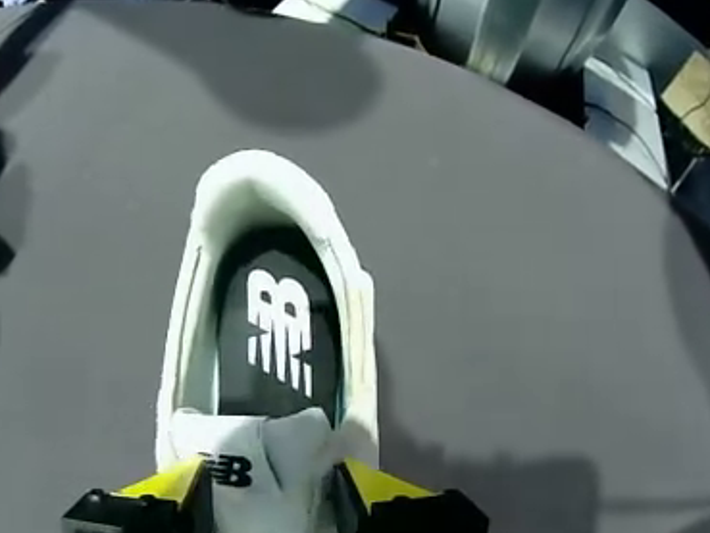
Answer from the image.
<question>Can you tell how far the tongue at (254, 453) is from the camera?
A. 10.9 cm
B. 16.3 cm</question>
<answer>A</answer>
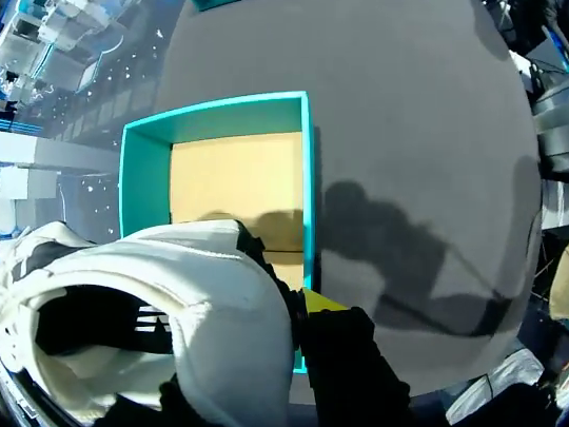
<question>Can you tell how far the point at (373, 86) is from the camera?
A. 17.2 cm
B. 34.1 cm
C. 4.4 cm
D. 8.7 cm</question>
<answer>B</answer>
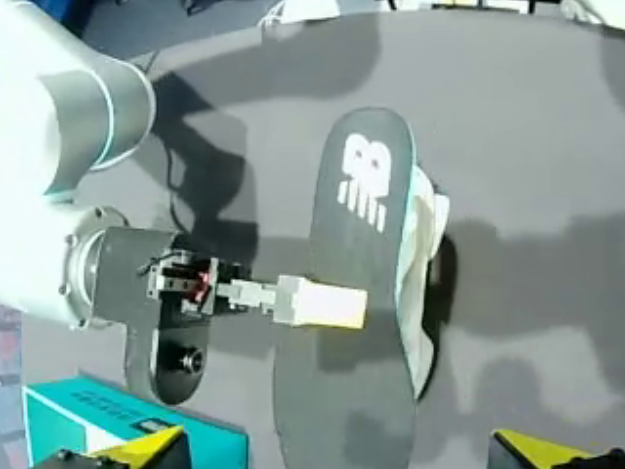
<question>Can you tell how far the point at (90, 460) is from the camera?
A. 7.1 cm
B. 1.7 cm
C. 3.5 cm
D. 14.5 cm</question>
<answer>A</answer>
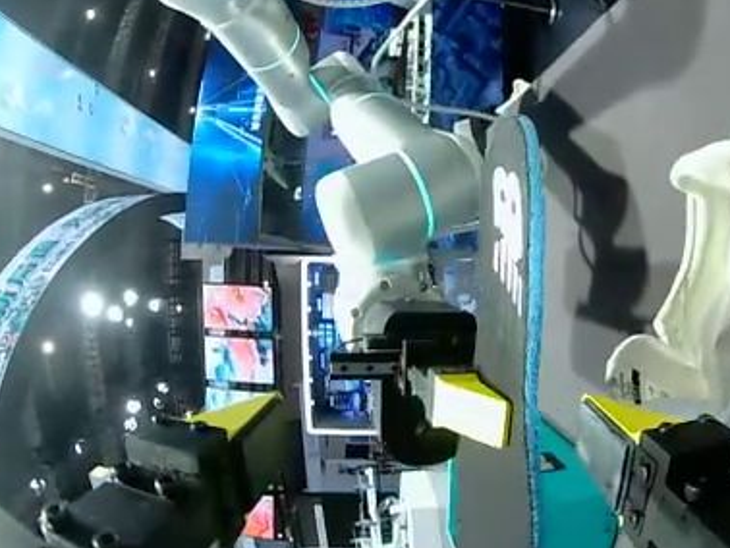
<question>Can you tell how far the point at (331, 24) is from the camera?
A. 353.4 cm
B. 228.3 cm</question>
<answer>B</answer>
